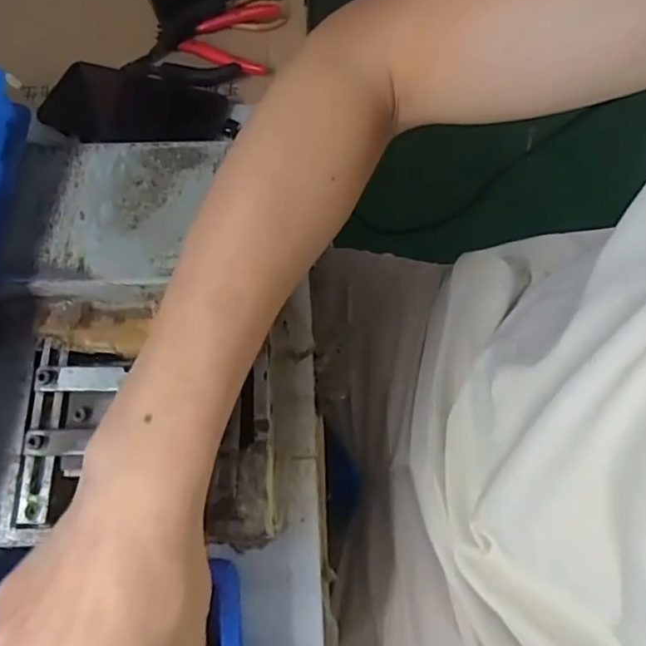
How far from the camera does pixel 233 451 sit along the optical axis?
33.7 centimetres

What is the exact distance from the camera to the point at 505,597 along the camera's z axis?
1.348 feet

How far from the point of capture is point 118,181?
0.363m

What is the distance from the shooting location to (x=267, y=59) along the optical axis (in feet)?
1.747

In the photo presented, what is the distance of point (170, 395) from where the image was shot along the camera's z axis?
0.252 m

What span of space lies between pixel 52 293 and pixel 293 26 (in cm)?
37.5

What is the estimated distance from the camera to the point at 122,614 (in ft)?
0.785

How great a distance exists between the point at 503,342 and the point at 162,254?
24.5 centimetres

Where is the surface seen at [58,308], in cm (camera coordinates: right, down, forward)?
(-16.7, -1.0, 35.1)

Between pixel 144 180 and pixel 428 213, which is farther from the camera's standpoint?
pixel 428 213

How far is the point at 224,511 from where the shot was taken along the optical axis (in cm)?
32.9

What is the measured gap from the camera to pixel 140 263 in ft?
1.141

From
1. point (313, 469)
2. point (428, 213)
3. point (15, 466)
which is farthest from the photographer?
point (428, 213)

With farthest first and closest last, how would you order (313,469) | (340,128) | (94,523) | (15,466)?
(313,469) → (15,466) → (340,128) → (94,523)

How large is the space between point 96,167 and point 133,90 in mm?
183

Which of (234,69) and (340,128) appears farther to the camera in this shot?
(234,69)

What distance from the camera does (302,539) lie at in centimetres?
41.5

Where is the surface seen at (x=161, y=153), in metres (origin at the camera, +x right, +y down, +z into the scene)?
(-0.110, -0.116, 0.370)

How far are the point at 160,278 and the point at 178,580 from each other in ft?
0.559

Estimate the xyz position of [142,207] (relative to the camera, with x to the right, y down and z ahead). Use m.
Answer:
(-0.118, -0.076, 0.359)

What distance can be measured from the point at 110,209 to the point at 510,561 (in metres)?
0.349

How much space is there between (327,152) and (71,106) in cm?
34.1

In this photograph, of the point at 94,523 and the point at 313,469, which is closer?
the point at 94,523
